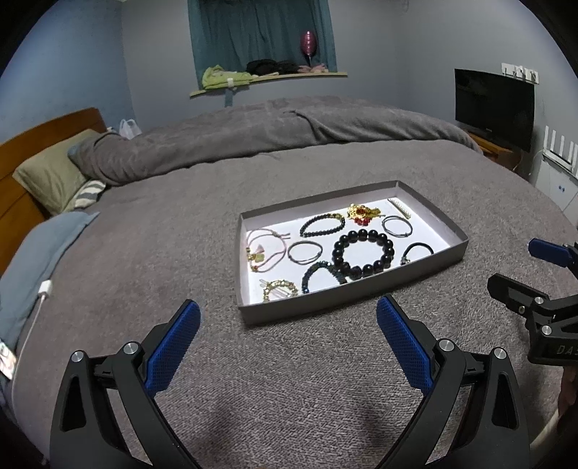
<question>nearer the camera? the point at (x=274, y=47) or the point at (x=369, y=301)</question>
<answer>point at (x=369, y=301)</answer>
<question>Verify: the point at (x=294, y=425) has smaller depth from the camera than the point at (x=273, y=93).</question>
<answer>Yes</answer>
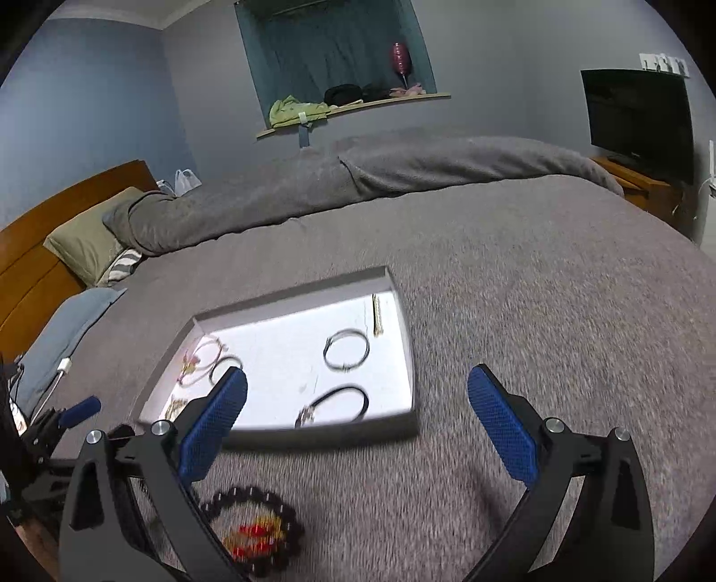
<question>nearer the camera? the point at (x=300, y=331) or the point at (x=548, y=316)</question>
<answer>point at (x=548, y=316)</answer>
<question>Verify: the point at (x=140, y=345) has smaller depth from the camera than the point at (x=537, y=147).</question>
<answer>Yes</answer>
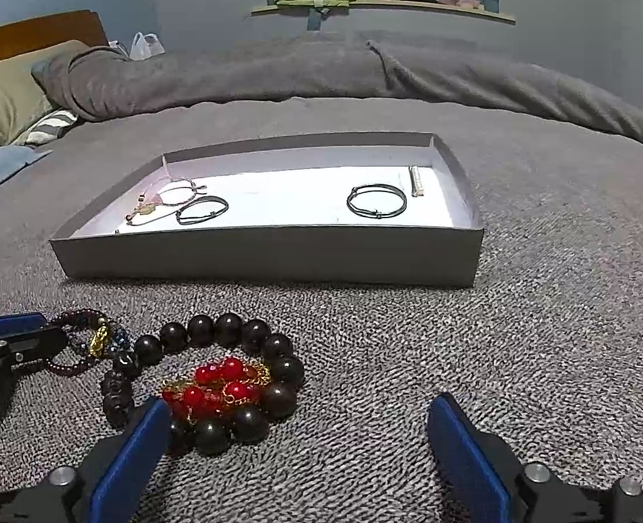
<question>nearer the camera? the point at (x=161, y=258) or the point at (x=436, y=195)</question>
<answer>point at (x=161, y=258)</answer>
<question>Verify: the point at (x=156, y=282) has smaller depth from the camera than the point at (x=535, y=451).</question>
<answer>No</answer>
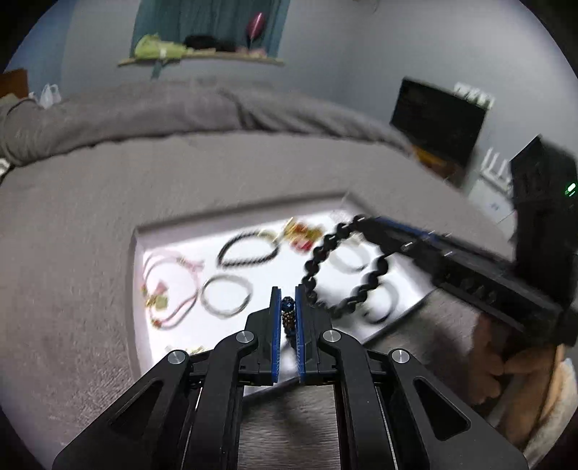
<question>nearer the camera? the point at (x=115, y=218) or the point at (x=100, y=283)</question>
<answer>point at (x=100, y=283)</answer>
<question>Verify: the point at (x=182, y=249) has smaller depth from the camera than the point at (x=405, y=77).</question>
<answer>Yes</answer>
